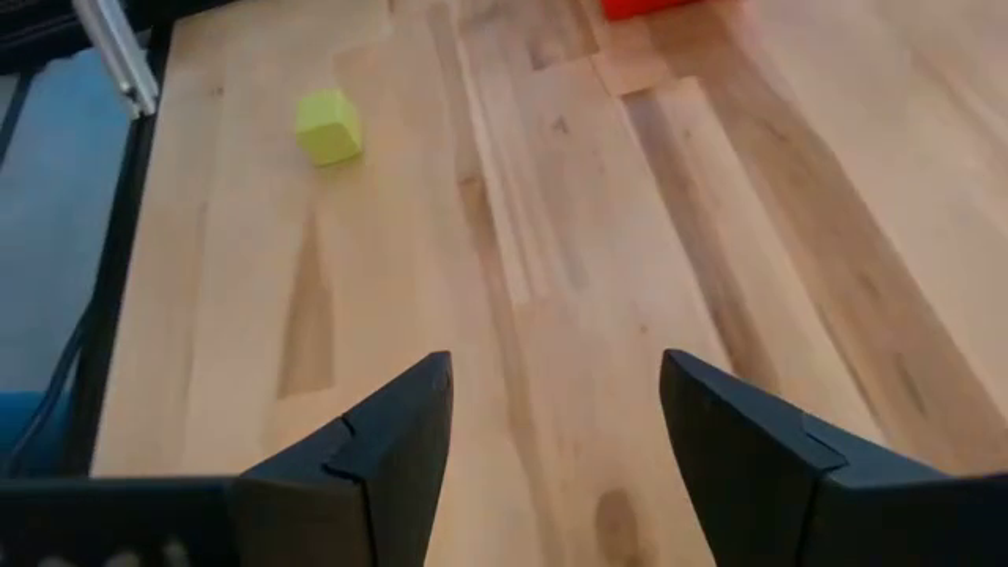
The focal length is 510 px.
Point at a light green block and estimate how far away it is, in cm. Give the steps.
Location: (326, 128)
Edges: (318, 91), (336, 161)
Size in the image = sqrt((336 - 318)^2 + (161 - 91)^2) = 72 px
Actual size ≈ 4.1 cm
Depth = focal length * actual size / size in the image = 510 * 4.1 / 72 = 29.0 cm
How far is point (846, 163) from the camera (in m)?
0.252
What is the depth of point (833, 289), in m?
0.227
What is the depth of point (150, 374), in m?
0.274
